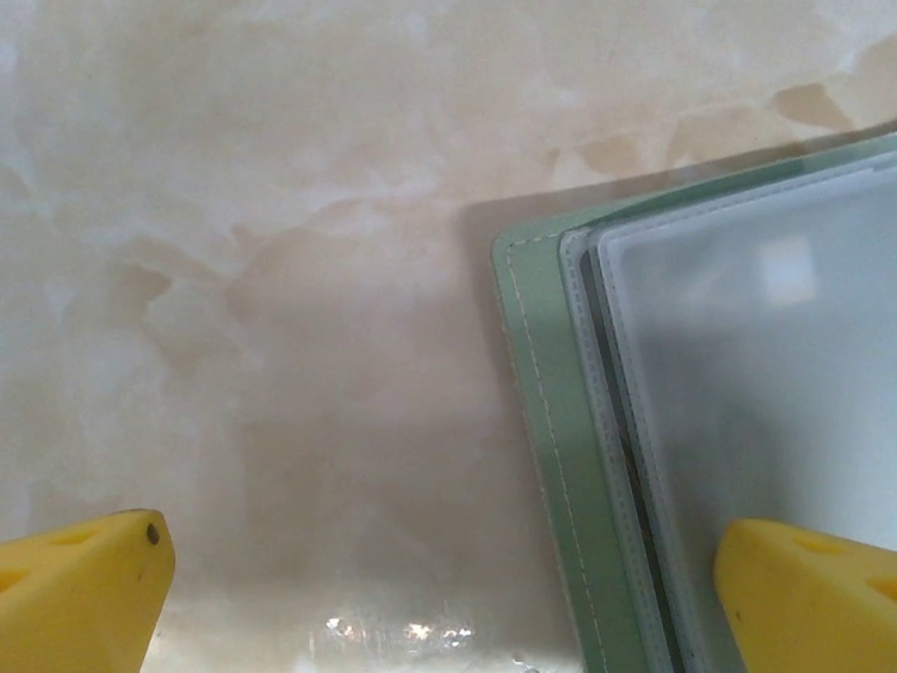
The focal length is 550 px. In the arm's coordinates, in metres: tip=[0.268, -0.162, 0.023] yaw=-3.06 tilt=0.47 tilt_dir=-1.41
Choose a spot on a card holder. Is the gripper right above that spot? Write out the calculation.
Card holder: at (540, 464)
Going straight down, the gripper lands at: (446, 517)
Gap right in the image ≈ 0.018 m
Gap up in the image ≈ 0.011 m
Image right, in the arm's axes = (cos(yaw), sin(yaw)) = (cos(-3.06), sin(-3.06)) = (-0.997, -0.082)
Image up, in the arm's axes = (-sin(yaw), cos(yaw)) = (0.082, -0.997)
Move = gap right × image right + gap up × image up = 0.018 × (-0.997, -0.082) + 0.011 × (0.082, -0.997) = (-0.017, -0.012) m
New position = tip + move = (0.268, -0.162) + (-0.017, -0.012) = (0.251, -0.174) m
Length of the move = √((-0.017)² + (-0.012)²) = 0.021 m
Lined up (within 0.02 m)? 0.021 ≥ 0.02, so no
